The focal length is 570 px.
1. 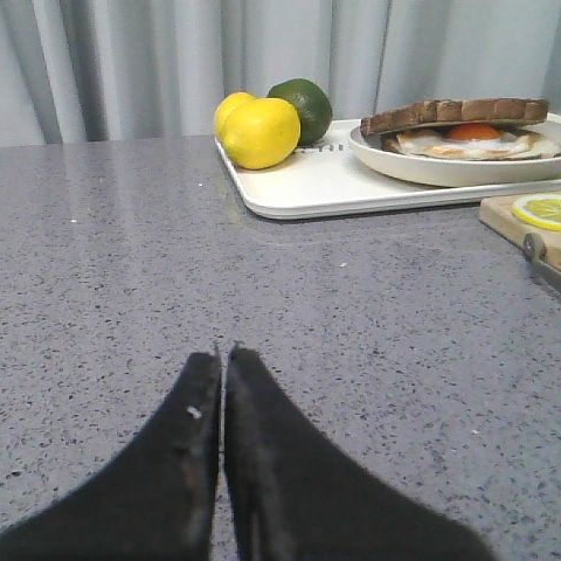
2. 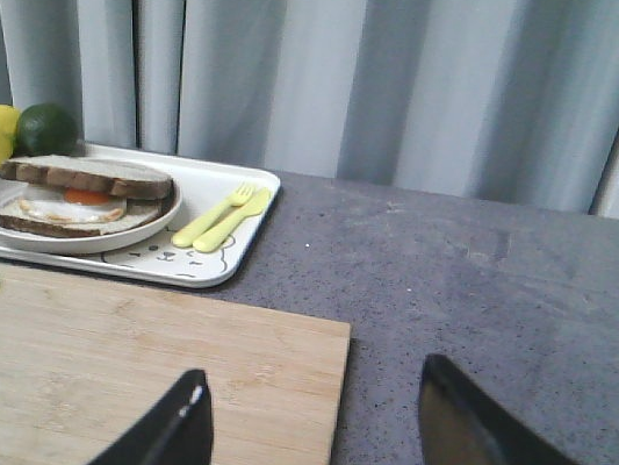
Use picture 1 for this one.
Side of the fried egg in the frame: right.
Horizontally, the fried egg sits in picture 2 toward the left.
